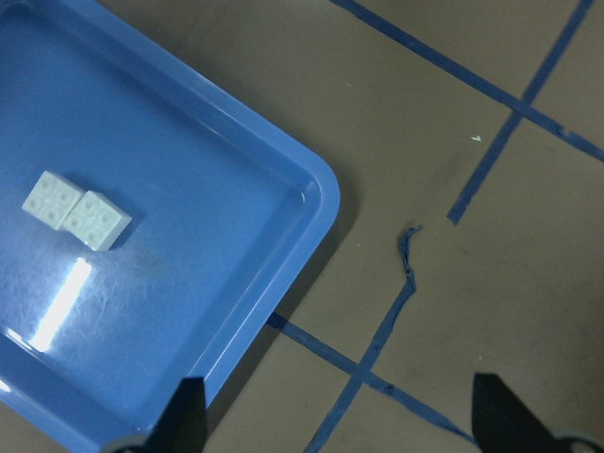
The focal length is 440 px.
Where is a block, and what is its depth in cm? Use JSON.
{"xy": [53, 197], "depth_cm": 31.9}
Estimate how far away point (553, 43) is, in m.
0.342
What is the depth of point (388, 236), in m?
0.336
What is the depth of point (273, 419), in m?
0.329
